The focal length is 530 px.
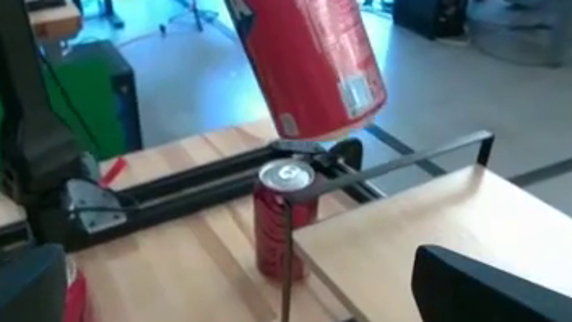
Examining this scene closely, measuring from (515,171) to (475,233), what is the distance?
2.04 metres

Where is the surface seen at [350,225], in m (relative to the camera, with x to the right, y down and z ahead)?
(0.048, 0.051, 0.428)

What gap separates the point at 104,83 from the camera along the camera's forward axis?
1554mm

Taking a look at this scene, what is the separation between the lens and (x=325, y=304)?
1.796 ft

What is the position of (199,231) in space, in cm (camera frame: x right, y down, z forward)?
(-10.8, 8.7, 64.5)

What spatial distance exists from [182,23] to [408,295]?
12.916 feet

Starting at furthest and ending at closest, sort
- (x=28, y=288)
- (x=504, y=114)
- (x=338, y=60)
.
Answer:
(x=504, y=114), (x=338, y=60), (x=28, y=288)

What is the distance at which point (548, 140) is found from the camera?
2512 mm

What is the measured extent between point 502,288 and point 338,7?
0.21 m

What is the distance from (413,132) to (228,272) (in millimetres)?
2122

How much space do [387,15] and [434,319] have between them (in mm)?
4153

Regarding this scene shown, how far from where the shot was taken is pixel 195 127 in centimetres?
260.3

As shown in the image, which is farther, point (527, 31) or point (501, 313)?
point (527, 31)

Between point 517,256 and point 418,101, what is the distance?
2.54 meters

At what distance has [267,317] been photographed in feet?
1.74

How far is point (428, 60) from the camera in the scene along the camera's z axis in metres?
3.32

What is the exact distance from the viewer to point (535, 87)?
2987 mm

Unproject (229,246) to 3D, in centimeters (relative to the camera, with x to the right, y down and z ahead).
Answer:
(-6.8, 10.1, 62.2)

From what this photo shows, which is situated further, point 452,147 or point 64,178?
point 64,178

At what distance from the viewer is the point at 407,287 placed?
37.2 cm

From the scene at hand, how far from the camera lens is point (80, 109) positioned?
5.072 feet

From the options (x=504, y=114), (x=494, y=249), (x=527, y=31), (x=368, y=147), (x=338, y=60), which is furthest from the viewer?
(x=527, y=31)

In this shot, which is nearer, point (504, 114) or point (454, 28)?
point (504, 114)
